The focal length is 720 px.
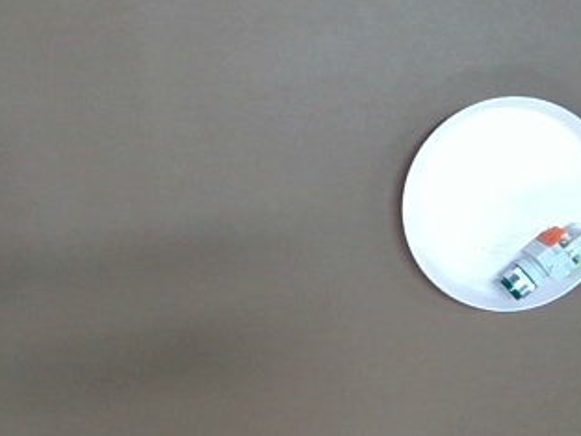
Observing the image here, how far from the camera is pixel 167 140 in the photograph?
0.62 meters

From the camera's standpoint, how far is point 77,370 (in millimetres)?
649

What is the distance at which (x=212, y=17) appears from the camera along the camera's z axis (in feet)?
2.00

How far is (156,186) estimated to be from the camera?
62.8 cm

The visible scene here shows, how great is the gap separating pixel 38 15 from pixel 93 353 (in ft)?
0.99

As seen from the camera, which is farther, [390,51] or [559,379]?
[559,379]

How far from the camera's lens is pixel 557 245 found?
60.3 cm

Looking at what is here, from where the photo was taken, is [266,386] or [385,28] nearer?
[385,28]

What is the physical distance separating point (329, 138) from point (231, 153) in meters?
0.09

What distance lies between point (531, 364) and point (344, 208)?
0.22 metres

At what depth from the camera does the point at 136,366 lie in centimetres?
65.0

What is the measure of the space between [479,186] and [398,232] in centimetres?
8.1

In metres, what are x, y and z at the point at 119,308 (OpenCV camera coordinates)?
(-0.154, 0.082, 0.642)

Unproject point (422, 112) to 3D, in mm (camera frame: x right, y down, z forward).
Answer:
(113, -91, 623)

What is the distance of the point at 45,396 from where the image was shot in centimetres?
65.2

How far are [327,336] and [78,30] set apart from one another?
0.34 metres

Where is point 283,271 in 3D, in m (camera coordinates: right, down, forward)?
(-0.007, 0.048, 0.640)

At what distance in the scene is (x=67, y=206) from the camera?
2.064ft

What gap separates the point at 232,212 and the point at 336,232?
93mm

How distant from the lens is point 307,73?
0.62 metres
